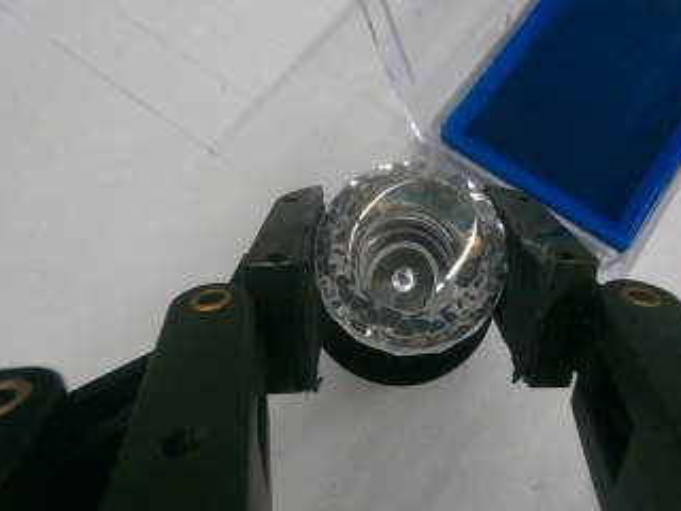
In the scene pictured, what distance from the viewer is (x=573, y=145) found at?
17.0cm

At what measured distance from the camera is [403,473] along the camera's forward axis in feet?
0.51

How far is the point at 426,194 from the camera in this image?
0.10 m

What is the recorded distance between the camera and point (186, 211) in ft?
0.64

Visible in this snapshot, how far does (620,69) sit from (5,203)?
0.862 ft

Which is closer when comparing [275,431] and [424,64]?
[275,431]

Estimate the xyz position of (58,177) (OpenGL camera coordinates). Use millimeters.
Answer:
(-120, 33, -207)

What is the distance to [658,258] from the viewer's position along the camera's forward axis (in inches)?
6.62

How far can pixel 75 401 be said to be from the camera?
0.230ft

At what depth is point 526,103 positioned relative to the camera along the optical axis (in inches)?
6.99

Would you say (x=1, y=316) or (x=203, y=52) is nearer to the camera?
(x=1, y=316)

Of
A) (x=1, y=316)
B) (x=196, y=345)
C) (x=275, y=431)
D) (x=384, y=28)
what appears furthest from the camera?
(x=384, y=28)

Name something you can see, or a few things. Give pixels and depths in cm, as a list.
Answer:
- round stamp (411, 277): 9.9 cm

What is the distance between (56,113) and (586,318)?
0.23 metres

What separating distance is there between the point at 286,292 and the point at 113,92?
0.601 feet

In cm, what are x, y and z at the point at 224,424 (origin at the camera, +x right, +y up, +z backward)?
(-1.3, -2.0, -5.5)

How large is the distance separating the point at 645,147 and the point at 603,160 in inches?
0.70

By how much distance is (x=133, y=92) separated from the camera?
21.7 cm
